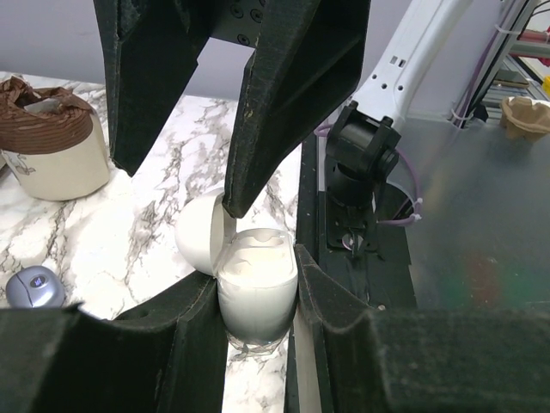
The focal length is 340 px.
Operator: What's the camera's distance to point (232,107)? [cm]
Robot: The distance between the lens and point (232,107) is 66.7 centimetres.
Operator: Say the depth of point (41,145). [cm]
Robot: Along the camera's viewing axis, point (41,145) is 39.2 centimetres out.
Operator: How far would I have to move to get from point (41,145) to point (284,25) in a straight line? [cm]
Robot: Point (41,145) and point (284,25) sit about 41.0 centimetres from each other.
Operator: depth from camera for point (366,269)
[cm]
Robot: In camera coordinates, point (366,269) has a depth of 43.4 centimetres.
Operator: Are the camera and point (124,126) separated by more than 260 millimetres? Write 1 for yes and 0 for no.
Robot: 0
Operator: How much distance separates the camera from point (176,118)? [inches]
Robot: The distance from the camera to point (176,118) is 24.6 inches.
